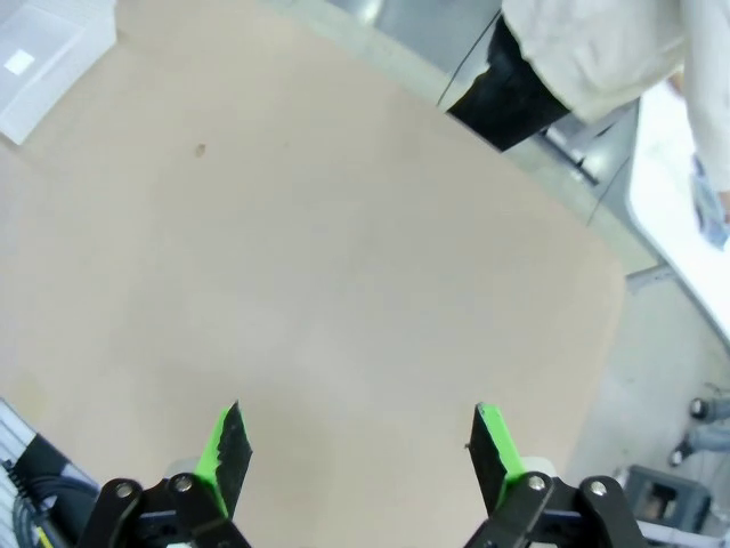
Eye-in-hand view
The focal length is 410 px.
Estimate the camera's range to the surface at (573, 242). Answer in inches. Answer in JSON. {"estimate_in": 20.9}
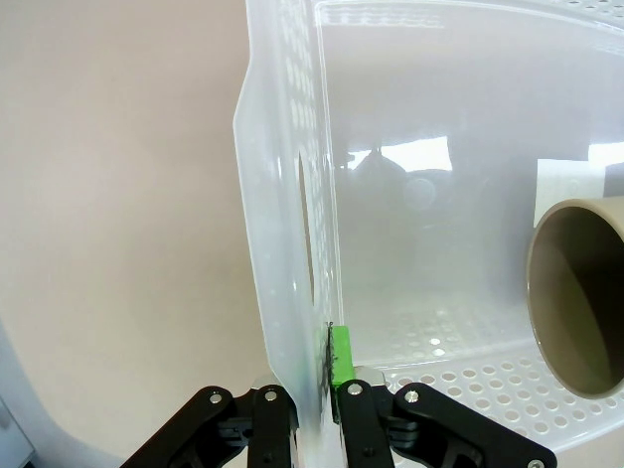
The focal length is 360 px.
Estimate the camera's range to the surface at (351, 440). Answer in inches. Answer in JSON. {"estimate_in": 3.1}
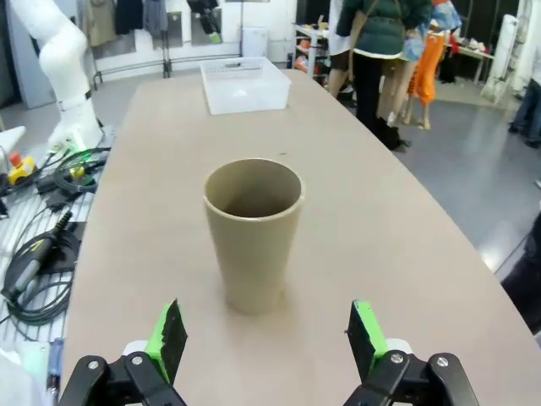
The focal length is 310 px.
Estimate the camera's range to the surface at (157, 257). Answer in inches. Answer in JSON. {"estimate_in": 15.4}
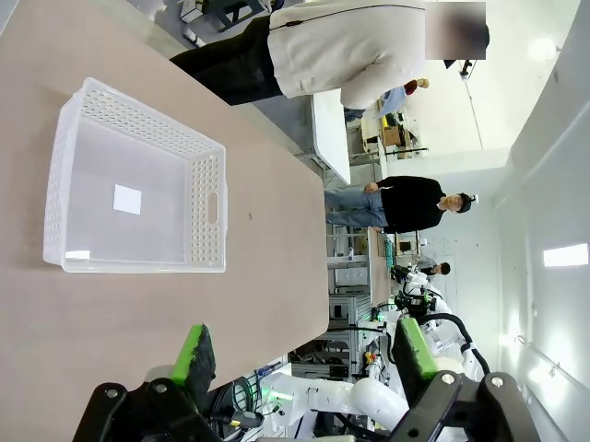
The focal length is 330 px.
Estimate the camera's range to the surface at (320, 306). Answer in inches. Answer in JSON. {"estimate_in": 44.7}
